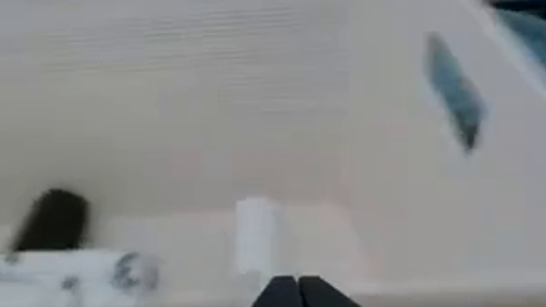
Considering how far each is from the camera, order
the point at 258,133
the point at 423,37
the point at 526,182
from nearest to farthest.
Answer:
the point at 526,182, the point at 423,37, the point at 258,133

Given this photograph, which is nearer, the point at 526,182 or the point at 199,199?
the point at 526,182

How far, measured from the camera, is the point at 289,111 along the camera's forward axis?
1.379ft

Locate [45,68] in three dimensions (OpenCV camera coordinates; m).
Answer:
(-0.152, -0.056, 0.392)

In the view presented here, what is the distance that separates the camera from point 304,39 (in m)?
0.40

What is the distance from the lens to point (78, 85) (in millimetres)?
400

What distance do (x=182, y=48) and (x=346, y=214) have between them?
16.9cm

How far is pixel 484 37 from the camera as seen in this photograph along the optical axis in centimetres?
24.5

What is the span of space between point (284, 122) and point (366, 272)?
0.389ft

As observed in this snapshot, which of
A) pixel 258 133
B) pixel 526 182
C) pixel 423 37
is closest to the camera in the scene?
pixel 526 182

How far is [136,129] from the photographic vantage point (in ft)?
1.38

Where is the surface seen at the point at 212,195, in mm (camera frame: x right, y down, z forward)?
(-47, 33, 454)

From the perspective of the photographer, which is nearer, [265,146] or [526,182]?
[526,182]

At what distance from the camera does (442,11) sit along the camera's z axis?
0.29 m

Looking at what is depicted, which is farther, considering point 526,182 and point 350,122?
point 350,122

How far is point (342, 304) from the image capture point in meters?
0.09

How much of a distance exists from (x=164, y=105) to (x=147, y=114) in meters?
0.01

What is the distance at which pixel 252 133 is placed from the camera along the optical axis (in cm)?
42.8

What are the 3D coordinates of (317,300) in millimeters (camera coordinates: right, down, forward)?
(7, 23, 93)

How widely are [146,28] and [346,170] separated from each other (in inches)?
6.75

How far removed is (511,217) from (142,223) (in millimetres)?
301

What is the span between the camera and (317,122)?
16.79 inches

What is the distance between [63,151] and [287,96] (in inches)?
6.57
